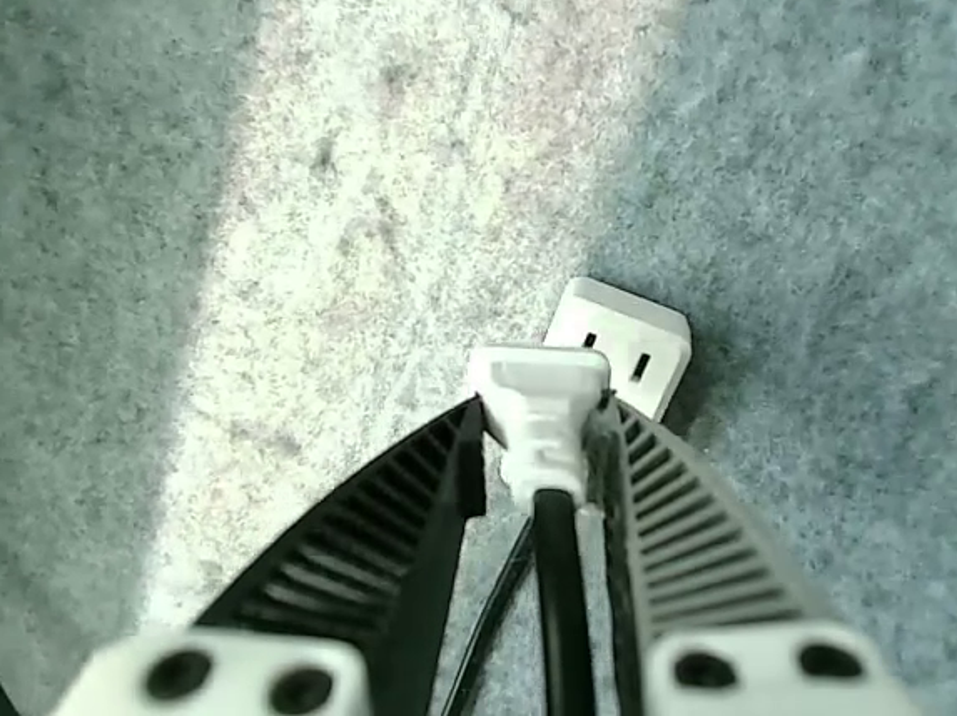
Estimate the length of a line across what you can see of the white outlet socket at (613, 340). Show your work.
Real size ≈ 2.9 cm
Edges: (555, 312), (681, 373)
Apparent size = √((681 − 555)² + (373 − 312)²) = 140 px
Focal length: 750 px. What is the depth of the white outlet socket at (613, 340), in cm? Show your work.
Depth = focal length × real size / apparent size = 750 × 2.9 / 140 = 15.5 cm
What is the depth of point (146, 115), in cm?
18.4
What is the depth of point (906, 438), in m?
0.174
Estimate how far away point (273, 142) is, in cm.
18.0
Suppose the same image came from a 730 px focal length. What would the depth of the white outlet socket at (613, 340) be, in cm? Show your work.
Depth = focal length × real size / apparent size = 730 × 2.9 / 140 = 15.1 cm
